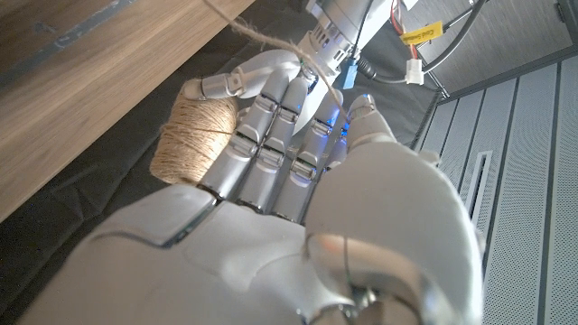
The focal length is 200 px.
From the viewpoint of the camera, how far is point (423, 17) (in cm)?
170.2

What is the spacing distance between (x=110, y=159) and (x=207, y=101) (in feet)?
1.42

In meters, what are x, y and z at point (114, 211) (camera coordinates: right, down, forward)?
(-0.418, 0.092, 0.471)

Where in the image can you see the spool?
(189,141)

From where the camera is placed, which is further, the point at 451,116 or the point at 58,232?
the point at 451,116

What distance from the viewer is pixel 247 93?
19.4cm

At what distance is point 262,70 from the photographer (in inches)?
7.27

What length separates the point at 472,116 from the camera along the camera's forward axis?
170.5cm

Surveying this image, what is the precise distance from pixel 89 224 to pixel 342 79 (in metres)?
0.60

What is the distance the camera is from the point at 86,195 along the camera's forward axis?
45.0cm

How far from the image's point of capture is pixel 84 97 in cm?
34.9

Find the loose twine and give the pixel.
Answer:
(274,44)

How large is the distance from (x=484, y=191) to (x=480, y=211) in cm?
13.9

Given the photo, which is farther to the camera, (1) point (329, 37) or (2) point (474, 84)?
(2) point (474, 84)

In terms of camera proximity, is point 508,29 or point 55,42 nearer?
point 55,42

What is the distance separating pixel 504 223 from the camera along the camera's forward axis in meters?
1.11

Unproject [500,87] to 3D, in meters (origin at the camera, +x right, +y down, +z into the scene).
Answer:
(1.740, -0.636, 1.677)

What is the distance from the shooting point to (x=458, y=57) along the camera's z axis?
5.800 feet

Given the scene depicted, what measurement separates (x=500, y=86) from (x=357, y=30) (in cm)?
232.6
